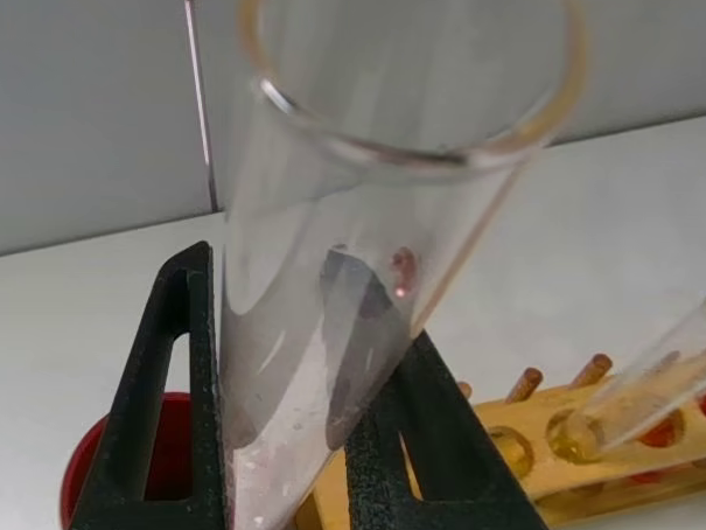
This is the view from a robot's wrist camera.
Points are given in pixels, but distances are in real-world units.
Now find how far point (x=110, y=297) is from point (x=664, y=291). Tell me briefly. Going straight from point (x=664, y=291) to point (x=110, y=297) covers 30.1 centimeters.
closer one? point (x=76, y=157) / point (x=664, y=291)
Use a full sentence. Of point (x=76, y=157) and point (x=664, y=291), the camera is closer to point (x=76, y=157).
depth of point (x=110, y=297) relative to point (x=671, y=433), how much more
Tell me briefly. The extra depth of point (x=110, y=297) over point (x=671, y=433) is 10.6 centimeters.
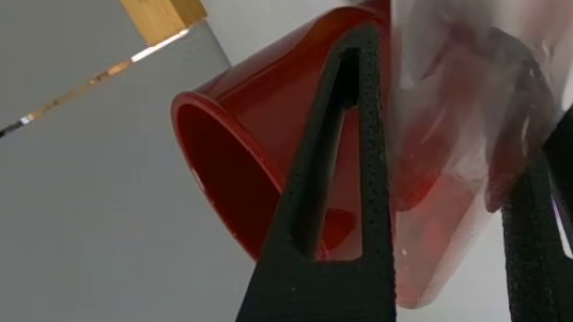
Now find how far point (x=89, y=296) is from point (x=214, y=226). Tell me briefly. Going straight from point (x=214, y=226) to point (x=89, y=296) covers 7.7 centimeters.
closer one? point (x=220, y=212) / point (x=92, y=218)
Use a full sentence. Of point (x=220, y=212) and point (x=92, y=218), the camera is closer to point (x=220, y=212).
